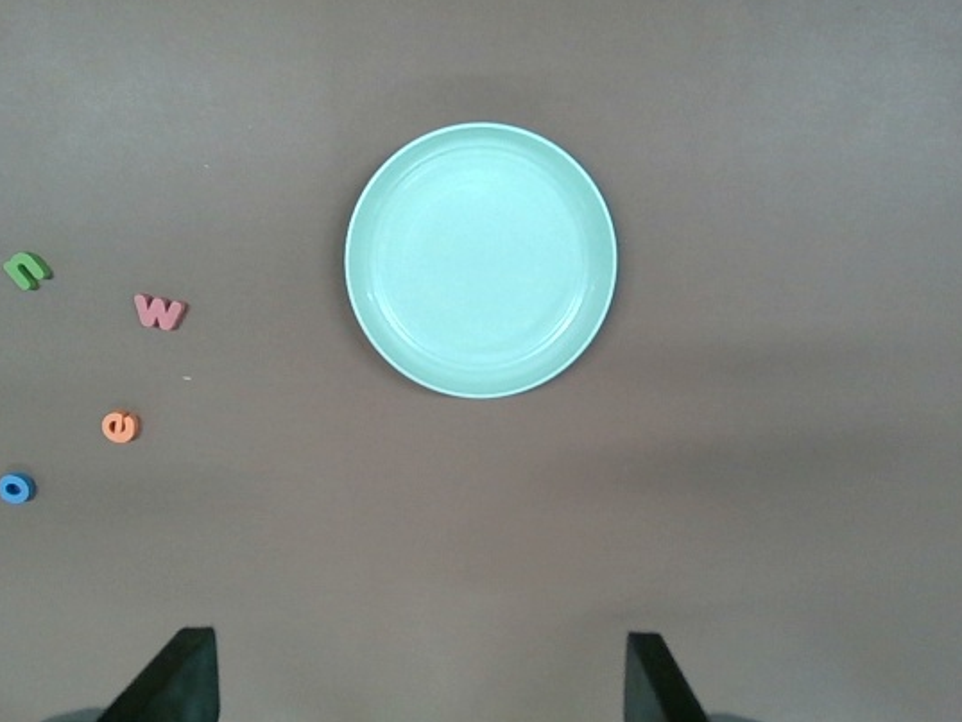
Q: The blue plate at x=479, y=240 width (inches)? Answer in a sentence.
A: In reality, the blue plate at x=479, y=240 is 7.7 inches wide.
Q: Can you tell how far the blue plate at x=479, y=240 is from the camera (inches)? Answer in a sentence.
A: The blue plate at x=479, y=240 lies at roughly 20.4 inches from the camera.
